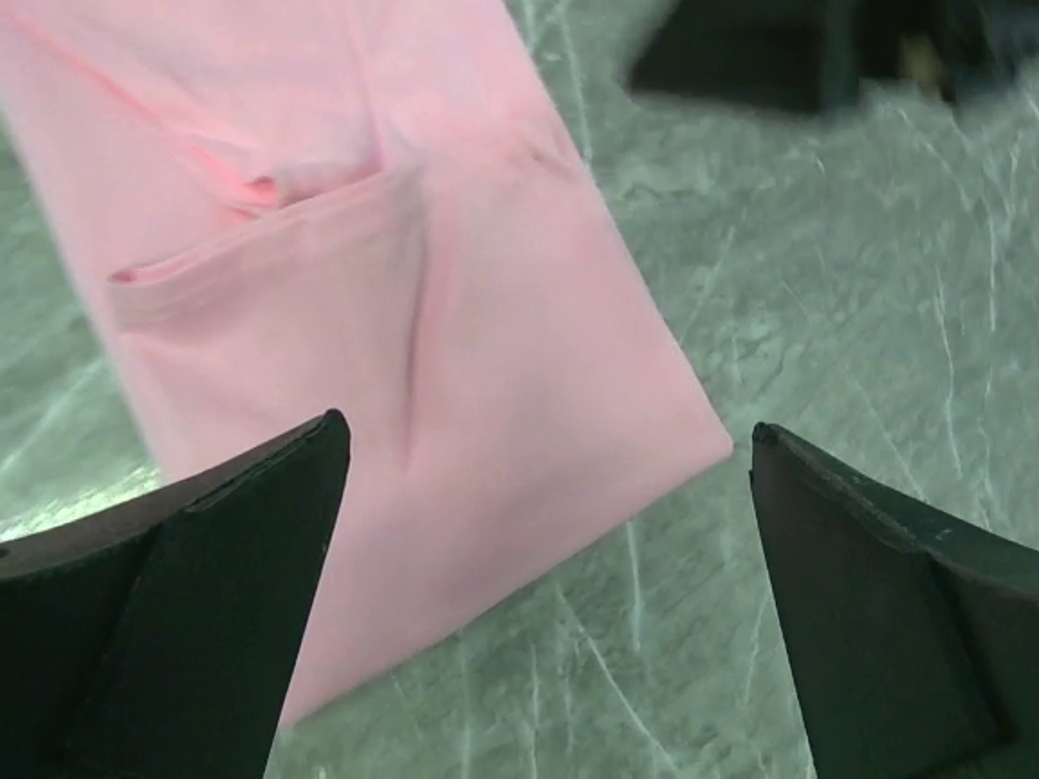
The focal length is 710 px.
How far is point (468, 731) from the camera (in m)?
0.28
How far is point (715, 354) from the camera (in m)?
0.37
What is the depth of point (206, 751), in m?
0.10
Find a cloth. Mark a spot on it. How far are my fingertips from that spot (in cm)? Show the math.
Where the fingertips would meet: pixel (546, 435), depth ~ 14.9 cm
Cloth: pixel (318, 193), depth ~ 31.2 cm
Ahead = object depth - fingertip depth = 31.2 - 14.9 = 16.3 cm
Right of the fingertips ~ -10.8 cm
Down from the fingertips ~ -8.7 cm
Total distance = sqrt(ahead**2 + right**2 + down**2) = sqrt(16.3**2 + (-10.8)**2 + (-8.7)**2) = 21.4 cm
